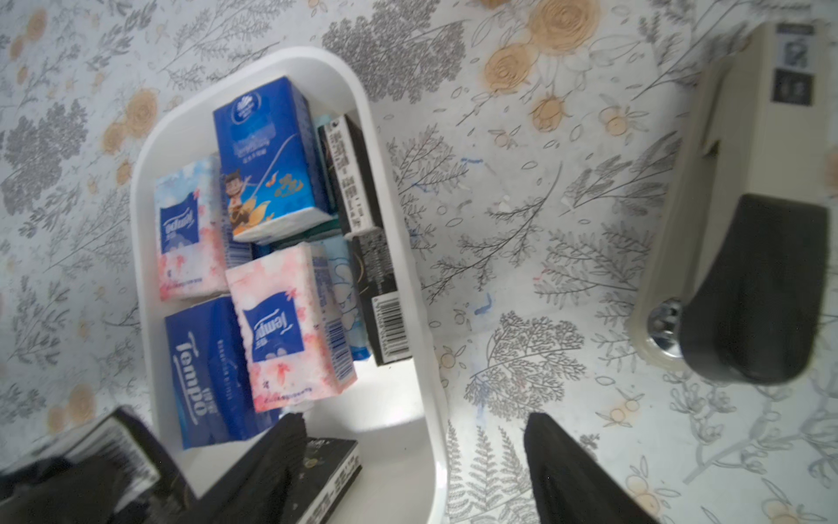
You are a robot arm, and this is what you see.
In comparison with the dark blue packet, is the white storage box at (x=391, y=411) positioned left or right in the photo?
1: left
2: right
2: right

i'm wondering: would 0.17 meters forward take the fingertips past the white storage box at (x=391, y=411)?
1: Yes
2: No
1: Yes

